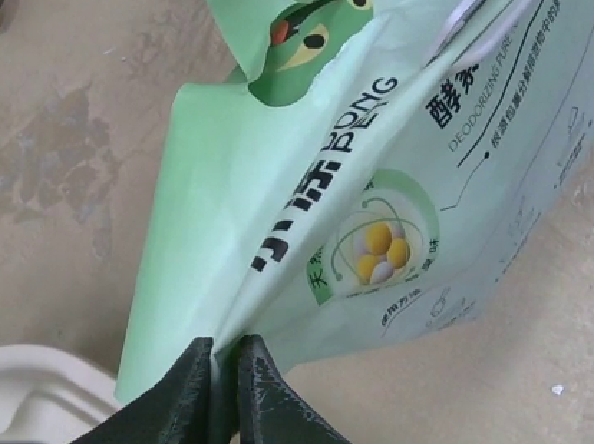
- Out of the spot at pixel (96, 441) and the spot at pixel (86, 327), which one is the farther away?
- The spot at pixel (86, 327) lies farther out.
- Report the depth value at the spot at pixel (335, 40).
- It's 0.215 m away.
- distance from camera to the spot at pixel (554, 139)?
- Roughly 0.212 m.
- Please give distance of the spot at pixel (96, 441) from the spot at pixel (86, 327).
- About 0.277 m apart.
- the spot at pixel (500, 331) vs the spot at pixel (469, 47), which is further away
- The more distant is the spot at pixel (500, 331).
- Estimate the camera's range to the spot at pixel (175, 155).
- I'd estimate 0.183 m.
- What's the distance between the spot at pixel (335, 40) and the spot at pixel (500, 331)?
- About 0.190 m, straight-line.
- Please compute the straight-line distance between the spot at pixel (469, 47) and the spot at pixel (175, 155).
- About 0.096 m apart.
